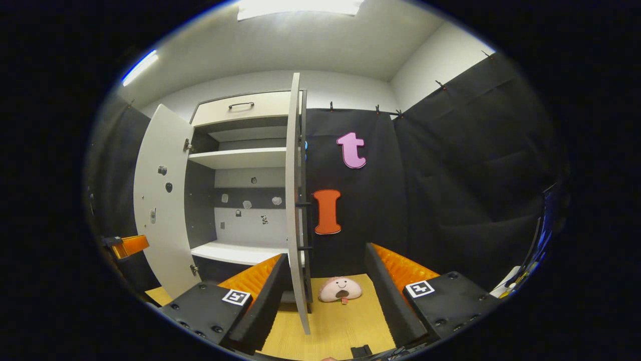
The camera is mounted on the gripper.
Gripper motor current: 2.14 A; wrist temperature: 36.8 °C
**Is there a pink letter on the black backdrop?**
Yes, a pink letter t is on the black backdrop.

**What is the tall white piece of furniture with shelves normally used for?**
Storing things

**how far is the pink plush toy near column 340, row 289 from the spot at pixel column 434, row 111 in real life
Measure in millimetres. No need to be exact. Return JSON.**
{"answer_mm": 1183}

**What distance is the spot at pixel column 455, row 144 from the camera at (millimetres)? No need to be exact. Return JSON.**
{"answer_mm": 571}

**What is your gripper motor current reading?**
The gripper motor current is 2.14 A.

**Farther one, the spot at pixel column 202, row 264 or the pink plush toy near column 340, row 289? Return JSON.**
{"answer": "pink plush toy near column 340, row 289"}

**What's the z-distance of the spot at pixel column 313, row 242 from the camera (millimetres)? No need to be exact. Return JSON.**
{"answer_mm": 851}

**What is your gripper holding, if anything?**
Nothing

